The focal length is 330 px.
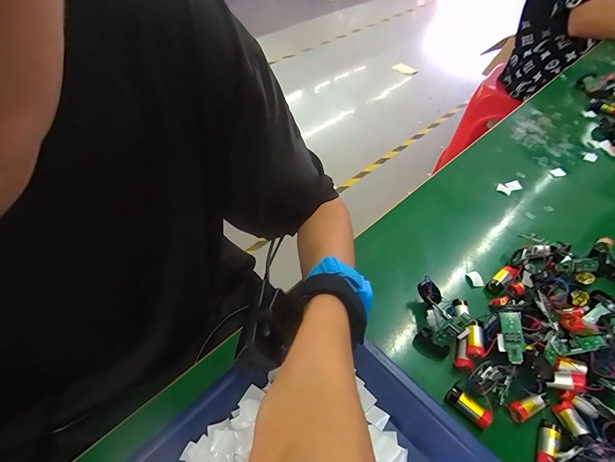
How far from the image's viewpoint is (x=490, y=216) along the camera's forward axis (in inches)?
17.99

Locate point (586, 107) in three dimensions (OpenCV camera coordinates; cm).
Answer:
(53.4, -23.7, 63.6)

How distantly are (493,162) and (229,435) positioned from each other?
0.518 meters

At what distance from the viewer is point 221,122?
0.252m

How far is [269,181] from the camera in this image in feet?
1.025

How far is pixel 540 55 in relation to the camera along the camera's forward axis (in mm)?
1048

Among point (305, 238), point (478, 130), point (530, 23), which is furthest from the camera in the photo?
point (478, 130)

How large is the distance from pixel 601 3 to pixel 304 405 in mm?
1153

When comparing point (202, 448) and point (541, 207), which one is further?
point (541, 207)

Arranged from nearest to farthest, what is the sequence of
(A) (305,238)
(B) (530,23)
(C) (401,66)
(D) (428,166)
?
1. (A) (305,238)
2. (B) (530,23)
3. (D) (428,166)
4. (C) (401,66)

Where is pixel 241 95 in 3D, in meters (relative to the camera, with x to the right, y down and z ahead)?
(-0.050, -0.101, 0.248)

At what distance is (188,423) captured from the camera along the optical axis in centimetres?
26.9

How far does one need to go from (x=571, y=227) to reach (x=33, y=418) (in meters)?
0.636

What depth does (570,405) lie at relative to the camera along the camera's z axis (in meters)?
0.294

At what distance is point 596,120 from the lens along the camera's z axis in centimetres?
62.4

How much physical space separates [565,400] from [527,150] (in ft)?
1.304

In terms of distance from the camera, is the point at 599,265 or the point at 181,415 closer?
the point at 181,415

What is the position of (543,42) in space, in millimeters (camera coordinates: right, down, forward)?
(753, -601, 1060)

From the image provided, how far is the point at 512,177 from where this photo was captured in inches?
19.53

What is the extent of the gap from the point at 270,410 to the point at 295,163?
220 mm

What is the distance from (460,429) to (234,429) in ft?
0.600

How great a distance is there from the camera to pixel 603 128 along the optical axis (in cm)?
57.0

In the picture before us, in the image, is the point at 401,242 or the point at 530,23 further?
the point at 530,23
